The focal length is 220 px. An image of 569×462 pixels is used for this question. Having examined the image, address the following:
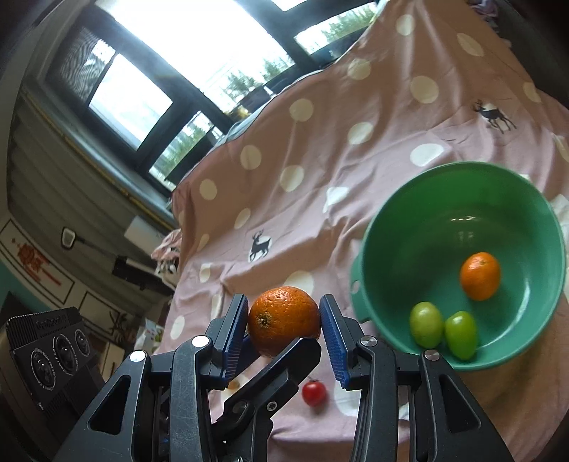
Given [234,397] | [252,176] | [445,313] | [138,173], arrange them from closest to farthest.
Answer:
[234,397], [445,313], [252,176], [138,173]

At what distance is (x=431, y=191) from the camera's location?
8.07 inches

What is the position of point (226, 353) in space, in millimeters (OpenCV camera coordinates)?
(-22, 42, 74)

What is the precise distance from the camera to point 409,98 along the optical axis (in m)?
0.352

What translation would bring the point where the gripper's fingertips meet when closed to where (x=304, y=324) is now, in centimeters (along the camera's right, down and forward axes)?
(0.9, 0.4, -2.5)

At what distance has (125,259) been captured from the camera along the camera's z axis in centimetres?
120.6

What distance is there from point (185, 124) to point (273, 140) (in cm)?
86.9

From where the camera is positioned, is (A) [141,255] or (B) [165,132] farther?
(A) [141,255]

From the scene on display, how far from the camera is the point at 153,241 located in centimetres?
116.3

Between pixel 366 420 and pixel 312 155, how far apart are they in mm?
531

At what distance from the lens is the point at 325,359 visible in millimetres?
238

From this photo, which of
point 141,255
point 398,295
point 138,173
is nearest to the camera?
point 398,295

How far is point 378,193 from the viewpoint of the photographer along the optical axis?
0.338 meters

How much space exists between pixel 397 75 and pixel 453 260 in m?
0.449

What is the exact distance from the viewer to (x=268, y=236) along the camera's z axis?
49.4 cm

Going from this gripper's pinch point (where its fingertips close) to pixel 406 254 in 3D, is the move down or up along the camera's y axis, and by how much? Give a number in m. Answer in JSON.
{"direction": "up", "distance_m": 0.024}

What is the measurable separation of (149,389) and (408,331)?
0.722 ft

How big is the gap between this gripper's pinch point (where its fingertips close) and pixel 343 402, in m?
0.155

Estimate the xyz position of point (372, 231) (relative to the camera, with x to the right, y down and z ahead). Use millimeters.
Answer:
(91, -13, 212)

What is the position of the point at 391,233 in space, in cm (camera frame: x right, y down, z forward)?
(12.0, -1.2, 22.4)

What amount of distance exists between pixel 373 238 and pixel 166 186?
5.085ft

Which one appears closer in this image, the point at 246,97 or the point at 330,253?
the point at 330,253

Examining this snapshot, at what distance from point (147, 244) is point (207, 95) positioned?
3.164ft

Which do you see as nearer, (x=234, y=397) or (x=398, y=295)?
(x=234, y=397)

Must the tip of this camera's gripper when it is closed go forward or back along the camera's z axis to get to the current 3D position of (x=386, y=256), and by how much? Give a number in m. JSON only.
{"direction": "forward", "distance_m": 0.095}

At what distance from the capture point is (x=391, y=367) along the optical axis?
2.37 inches

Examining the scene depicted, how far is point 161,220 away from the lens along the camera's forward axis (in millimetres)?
1234
